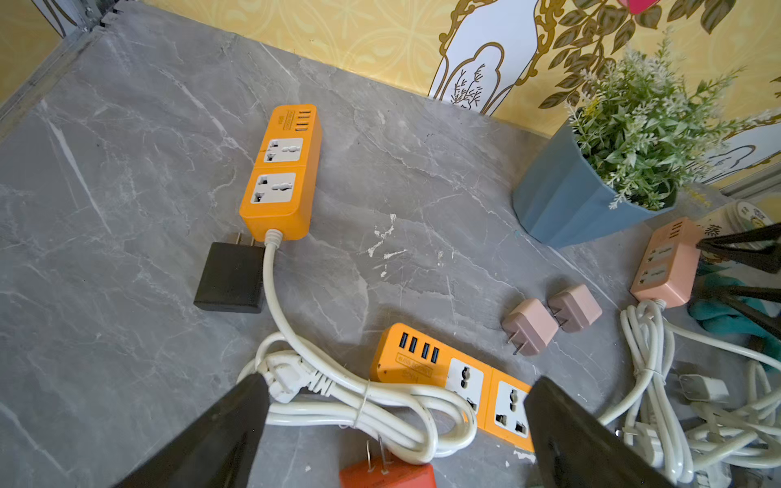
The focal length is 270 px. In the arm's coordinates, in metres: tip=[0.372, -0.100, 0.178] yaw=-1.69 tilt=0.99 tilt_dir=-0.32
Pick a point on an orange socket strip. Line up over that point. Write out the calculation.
Orange socket strip: pixel (278, 199)
Spot straight below the gripper: (344, 391)
Offset right in the image ≈ -0.071 m
Offset up in the image ≈ 0.137 m
Image right, in the arm's axes = (cos(yaw), sin(yaw)) = (cos(-1.69), sin(-1.69)) = (-0.119, -0.993)
Image up, in the arm's axes = (-sin(yaw), cos(yaw)) = (0.993, -0.119)
Move = offset right · image right + offset up · image up = -0.071 · (-0.119, -0.993) + 0.137 · (0.993, -0.119) = (0.144, 0.054) m
Target = tip + move = (0.372, -0.100) + (0.144, 0.054) = (0.516, -0.046) m
Distance to move = √(0.144² + 0.054²) = 0.154 m
Lined up to begin with (within 0.02 m)? 0.154 ≥ 0.02, so no
